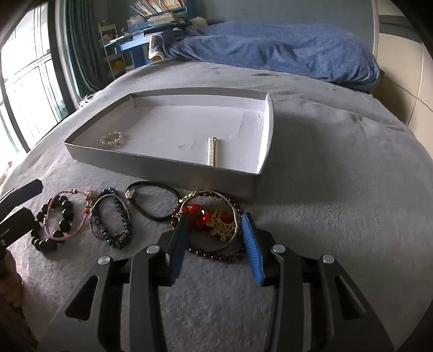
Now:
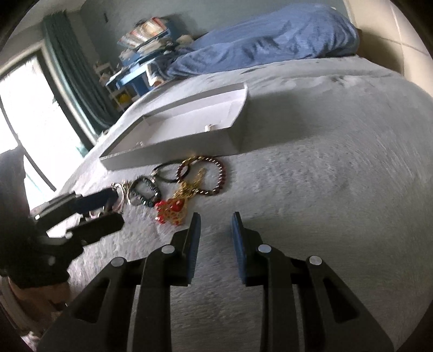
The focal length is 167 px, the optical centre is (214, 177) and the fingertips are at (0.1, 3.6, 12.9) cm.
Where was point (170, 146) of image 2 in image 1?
[159, 165]
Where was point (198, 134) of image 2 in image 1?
[207, 167]
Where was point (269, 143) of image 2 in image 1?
[294, 198]
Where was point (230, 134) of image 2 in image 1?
[254, 180]
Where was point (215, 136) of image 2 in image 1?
[234, 178]
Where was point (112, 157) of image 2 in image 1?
[79, 147]
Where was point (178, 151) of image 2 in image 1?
[168, 173]
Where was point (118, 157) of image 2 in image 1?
[87, 150]
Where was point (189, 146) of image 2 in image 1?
[187, 173]
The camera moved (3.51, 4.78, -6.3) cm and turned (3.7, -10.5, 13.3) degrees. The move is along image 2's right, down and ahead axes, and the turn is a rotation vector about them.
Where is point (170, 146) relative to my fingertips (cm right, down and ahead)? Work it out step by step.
In image 1: (159, 165)
Lens distortion: small
With the camera's turn undone = (159, 165) rotated by (-3.7, 10.5, -13.3) degrees = (191, 185)
Shift in y = 185 - 146 = 39 px
Pixels from centre = 185 - 177 = 8 px
Depth = (focal length × move down - pixels from centre × move ahead) / shift = (167 × 4.78 - 8 × (-6.3)) / 39 = (798.26 - (-50.4)) / 39 = 848.66 / 39 = 21.8 cm
Right of the camera ≈ -5.9 cm
Down from the camera ≈ -4.2 cm
From the fingertips = (right, down, depth) - fingertips = (-5.9, -4.2, 21.8) - (0.1, 3.6, 12.9) = (-6.0, -7.8, 8.9) cm
If I closed now, would that point be between the fingertips? no
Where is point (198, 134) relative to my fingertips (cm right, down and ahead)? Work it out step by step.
In image 1: (207, 167)
Lens distortion: small
With the camera's turn undone = (207, 167) rotated by (-3.7, 10.5, -13.3) degrees = (237, 176)
Shift in y = 176 - 134 = 42 px
Pixels from centre = 176 - 177 = -1 px
Depth = (focal length × move down - pixels from centre × move ahead) / shift = (167 × 4.78 - (-1) × (-6.3)) / 42 = (798.26 - 6.3) / 42 = 791.96 / 42 = 18.9 cm
Right of the camera = (x - centre x) × depth / focal length = (198 - 214) × 18.9 / 167 = -1.8 cm
Down from the camera = (y - centre y) × depth / focal length = (134 - 177) × 18.9 / 167 = -4.9 cm
From the fingertips = (right, down, depth) - fingertips = (-1.8, -4.9, 18.9) - (0.1, 3.6, 12.9) = (-1.9, -8.5, 6.0) cm
If I closed now, would that point be between the fingertips? no
